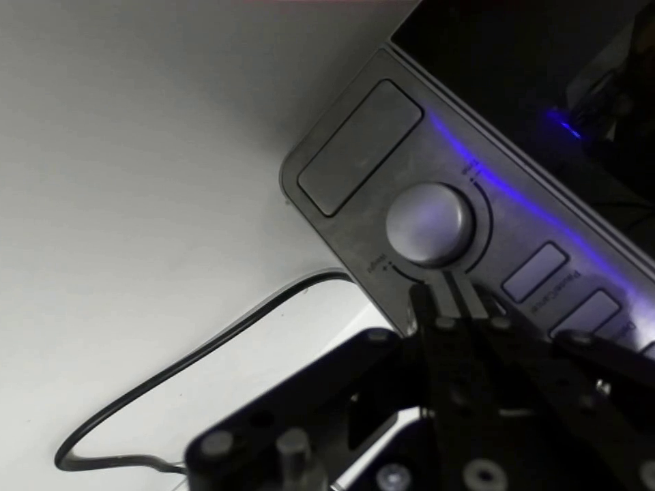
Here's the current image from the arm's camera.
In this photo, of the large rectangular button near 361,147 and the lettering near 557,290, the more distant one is the large rectangular button.
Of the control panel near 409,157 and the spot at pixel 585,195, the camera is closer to the spot at pixel 585,195.
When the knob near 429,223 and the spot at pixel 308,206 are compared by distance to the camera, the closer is the knob near 429,223.
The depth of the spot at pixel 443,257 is 167 mm.
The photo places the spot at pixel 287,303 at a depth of 370 mm.
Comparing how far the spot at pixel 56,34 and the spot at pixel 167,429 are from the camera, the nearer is the spot at pixel 56,34.
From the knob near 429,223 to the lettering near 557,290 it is 49 mm.
